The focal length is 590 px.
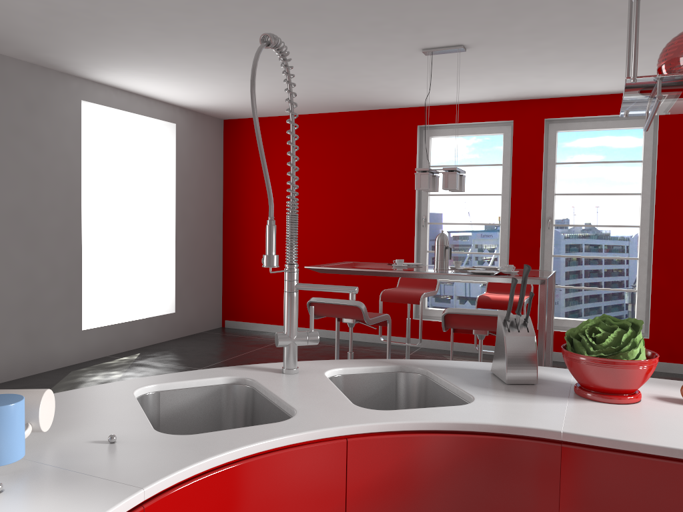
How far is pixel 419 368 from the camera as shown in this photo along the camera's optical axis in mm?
1791

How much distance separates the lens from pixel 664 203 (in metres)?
5.46

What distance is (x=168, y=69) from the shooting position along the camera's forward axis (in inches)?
197

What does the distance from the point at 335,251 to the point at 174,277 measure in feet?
6.02

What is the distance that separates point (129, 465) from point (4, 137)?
177 inches

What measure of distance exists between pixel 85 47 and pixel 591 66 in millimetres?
3886

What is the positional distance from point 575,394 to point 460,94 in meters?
4.65

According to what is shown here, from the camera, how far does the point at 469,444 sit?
4.24ft

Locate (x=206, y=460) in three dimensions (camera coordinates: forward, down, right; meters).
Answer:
(1.06, 0.37, -0.24)

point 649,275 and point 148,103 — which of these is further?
point 148,103

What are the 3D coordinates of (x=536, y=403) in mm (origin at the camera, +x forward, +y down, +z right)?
(1444, 359, 476)

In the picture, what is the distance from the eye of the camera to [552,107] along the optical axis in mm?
5813

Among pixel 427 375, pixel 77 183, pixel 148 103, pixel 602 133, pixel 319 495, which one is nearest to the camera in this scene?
pixel 319 495

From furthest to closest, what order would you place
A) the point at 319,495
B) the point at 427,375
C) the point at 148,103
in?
the point at 148,103 → the point at 427,375 → the point at 319,495

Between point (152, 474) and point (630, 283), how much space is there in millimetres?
5647

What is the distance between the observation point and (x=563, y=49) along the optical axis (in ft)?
14.0

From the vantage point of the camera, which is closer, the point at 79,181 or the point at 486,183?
the point at 79,181

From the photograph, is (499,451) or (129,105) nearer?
(499,451)

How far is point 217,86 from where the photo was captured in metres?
5.58

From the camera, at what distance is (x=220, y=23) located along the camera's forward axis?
3.84 meters

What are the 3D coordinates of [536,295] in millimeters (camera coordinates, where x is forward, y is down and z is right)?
(5942, 399, 1960)

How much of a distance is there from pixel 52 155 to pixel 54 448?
15.1 feet

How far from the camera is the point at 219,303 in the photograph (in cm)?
741
